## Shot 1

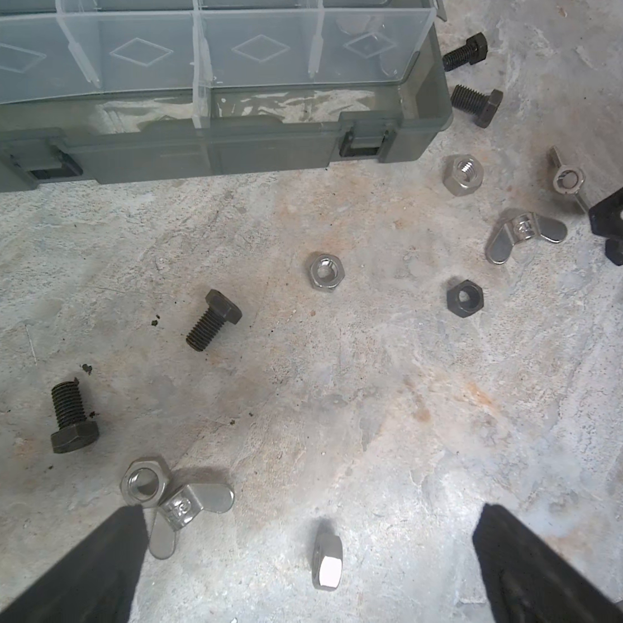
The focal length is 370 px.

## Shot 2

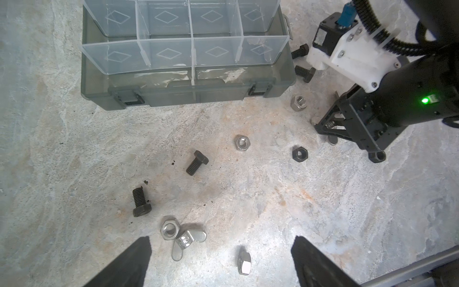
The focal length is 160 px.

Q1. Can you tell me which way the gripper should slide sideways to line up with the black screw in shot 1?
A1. left

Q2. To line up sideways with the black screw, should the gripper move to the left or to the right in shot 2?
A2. right

